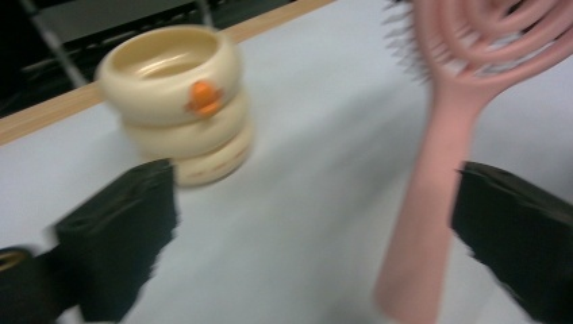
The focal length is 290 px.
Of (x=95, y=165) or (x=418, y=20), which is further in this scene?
(x=95, y=165)

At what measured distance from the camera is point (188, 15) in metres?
1.657

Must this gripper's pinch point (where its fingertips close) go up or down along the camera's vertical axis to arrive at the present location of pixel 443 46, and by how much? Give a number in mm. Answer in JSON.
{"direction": "up", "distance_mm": 56}

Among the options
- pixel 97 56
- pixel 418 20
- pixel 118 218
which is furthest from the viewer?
pixel 97 56

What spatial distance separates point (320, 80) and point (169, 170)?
11.56 inches

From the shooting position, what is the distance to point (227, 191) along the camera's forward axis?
0.803ft

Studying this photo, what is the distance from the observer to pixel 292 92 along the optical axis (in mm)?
336

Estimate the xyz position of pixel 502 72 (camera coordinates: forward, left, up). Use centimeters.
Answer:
(12.5, -9.2, 3.9)

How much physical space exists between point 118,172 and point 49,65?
160.5 cm

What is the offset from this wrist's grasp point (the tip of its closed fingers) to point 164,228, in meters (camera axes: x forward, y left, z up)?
(-0.033, 0.043, -0.011)

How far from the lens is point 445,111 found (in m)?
0.131

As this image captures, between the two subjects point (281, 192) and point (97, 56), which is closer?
point (281, 192)

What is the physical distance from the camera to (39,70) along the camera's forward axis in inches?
55.65

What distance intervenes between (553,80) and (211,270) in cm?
41.0

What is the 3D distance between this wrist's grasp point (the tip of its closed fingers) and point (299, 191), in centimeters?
12.9

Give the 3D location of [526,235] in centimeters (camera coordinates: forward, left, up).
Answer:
(6.7, -5.5, -1.7)

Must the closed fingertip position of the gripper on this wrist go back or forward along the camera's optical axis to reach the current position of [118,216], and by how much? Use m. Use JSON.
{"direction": "back", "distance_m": 0.050}

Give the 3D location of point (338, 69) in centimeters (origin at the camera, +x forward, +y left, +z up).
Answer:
(36.4, -6.4, 11.5)

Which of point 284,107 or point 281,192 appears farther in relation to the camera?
point 284,107

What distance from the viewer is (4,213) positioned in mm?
240

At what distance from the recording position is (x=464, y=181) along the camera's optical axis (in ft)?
0.274

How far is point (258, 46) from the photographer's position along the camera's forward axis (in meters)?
0.414

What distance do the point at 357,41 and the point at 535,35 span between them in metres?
0.316

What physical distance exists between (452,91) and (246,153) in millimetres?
169

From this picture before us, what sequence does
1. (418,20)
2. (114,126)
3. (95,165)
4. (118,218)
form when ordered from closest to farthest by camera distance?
(118,218) → (418,20) → (95,165) → (114,126)

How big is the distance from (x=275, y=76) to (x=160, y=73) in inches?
6.18

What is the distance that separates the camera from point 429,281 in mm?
130
